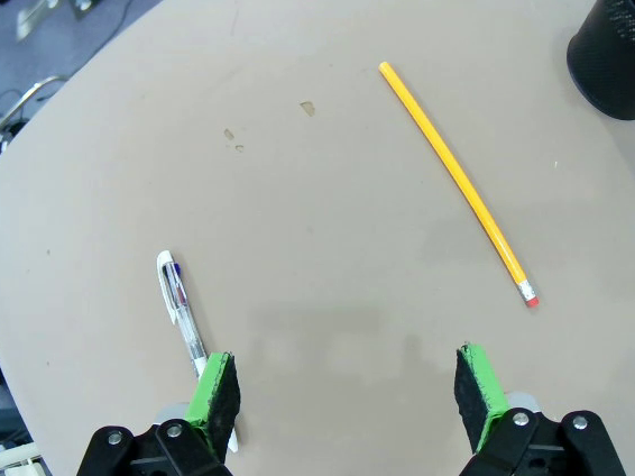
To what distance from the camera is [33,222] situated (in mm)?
304

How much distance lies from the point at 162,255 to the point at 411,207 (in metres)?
0.170

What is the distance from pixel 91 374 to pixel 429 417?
0.251 metres

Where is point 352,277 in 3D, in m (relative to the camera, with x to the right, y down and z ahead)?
(0.022, 0.024, 0.247)

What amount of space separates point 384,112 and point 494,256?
117 millimetres

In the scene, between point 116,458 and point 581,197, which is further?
point 581,197

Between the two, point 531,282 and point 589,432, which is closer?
point 589,432

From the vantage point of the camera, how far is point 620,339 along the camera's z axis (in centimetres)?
20.9

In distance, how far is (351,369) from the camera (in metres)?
0.239

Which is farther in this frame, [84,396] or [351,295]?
[84,396]

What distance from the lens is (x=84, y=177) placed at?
0.297 metres

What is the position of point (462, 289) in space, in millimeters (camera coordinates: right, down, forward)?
(88, 31, 234)

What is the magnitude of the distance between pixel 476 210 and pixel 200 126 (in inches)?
7.85

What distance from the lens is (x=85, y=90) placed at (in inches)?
12.30

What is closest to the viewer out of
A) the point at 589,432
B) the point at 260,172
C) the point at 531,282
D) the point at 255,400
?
the point at 589,432

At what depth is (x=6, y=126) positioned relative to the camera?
1.289 m

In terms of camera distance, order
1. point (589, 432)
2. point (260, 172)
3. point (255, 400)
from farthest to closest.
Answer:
point (260, 172) → point (255, 400) → point (589, 432)

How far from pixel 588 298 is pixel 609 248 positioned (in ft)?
0.121

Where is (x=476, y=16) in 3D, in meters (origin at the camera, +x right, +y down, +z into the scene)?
(0.117, -0.167, 0.256)

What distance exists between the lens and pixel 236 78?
0.928 ft

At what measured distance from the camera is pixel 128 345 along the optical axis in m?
0.270

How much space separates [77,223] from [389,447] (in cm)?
28.7

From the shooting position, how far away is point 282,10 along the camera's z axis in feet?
0.937
